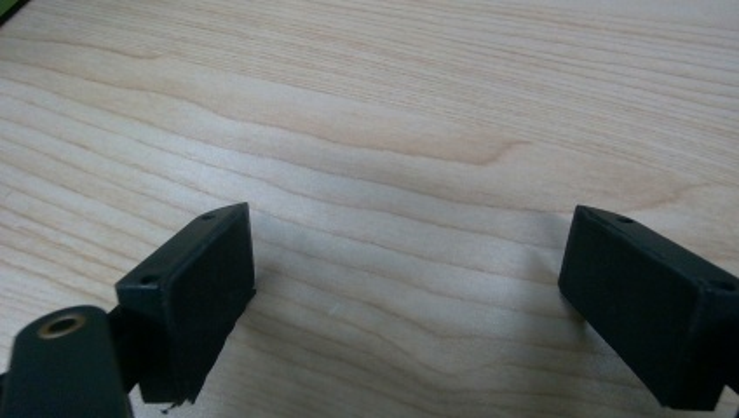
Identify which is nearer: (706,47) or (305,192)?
(305,192)

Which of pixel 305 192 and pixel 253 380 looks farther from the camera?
pixel 305 192

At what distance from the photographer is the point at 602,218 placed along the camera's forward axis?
0.08 metres

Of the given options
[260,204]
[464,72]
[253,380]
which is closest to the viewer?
[253,380]

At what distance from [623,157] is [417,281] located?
0.255 ft

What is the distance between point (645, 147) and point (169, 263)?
5.40 inches

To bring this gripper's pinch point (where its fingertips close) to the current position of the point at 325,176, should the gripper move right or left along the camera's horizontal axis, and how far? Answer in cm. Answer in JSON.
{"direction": "left", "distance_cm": 2.2}

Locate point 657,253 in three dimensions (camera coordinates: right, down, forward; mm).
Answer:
(50, 8, 65)

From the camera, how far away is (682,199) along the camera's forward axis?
0.364 ft

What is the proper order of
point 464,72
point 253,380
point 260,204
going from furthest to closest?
1. point 464,72
2. point 260,204
3. point 253,380

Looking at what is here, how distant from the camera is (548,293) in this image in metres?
0.10

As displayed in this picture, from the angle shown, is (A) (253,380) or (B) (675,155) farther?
(B) (675,155)

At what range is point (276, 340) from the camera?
9.4 centimetres

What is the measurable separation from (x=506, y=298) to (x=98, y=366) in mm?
86

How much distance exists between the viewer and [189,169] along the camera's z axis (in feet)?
0.39

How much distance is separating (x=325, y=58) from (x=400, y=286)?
3.52 inches

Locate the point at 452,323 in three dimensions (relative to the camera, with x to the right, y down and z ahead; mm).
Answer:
(21, 29, 95)

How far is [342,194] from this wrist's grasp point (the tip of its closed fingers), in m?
0.02

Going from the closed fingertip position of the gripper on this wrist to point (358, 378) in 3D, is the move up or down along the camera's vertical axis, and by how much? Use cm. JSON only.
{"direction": "down", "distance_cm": 3.4}

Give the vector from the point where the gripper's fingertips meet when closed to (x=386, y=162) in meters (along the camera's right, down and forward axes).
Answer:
(-0.004, -0.021, 0.005)

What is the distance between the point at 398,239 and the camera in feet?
0.35

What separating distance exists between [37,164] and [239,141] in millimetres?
64

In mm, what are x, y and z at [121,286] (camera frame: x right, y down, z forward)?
(-38, 12, 58)

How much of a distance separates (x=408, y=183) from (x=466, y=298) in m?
0.04

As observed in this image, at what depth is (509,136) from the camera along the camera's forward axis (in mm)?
122

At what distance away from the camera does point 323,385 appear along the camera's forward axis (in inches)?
3.49

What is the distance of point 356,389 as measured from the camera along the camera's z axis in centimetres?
8.8
